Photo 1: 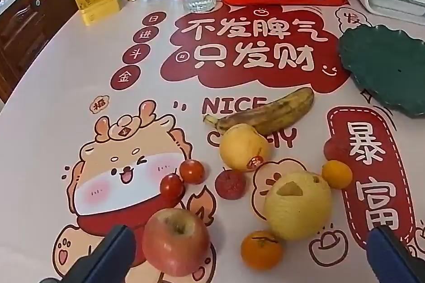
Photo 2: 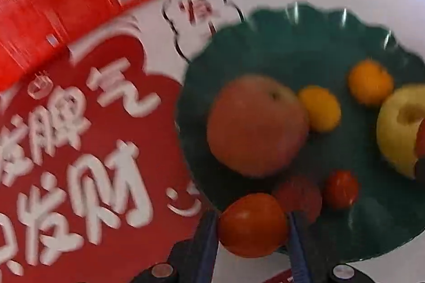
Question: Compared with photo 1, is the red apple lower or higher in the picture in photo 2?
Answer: higher

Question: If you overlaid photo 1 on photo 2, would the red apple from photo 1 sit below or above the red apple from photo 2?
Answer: below

